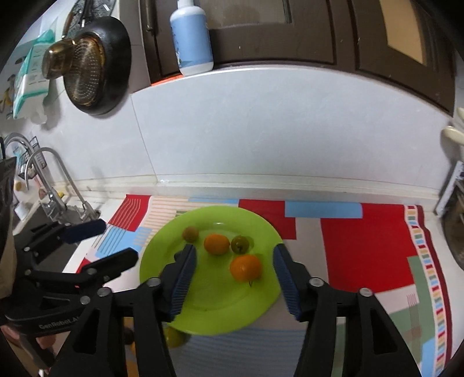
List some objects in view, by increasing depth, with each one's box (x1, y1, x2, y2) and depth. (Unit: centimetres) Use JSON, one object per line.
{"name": "yellow-green fruit", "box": [164, 327, 191, 348], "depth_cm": 15.1}
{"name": "green plate", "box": [140, 206, 282, 335], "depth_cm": 20.0}
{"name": "orange tomato", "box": [230, 255, 262, 282], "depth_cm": 20.5}
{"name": "yellow-green fruit", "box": [231, 235, 250, 254], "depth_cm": 24.3}
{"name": "orange tomato", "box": [204, 234, 230, 255], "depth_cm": 24.8}
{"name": "yellow-green fruit", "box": [182, 226, 199, 243], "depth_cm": 27.4}

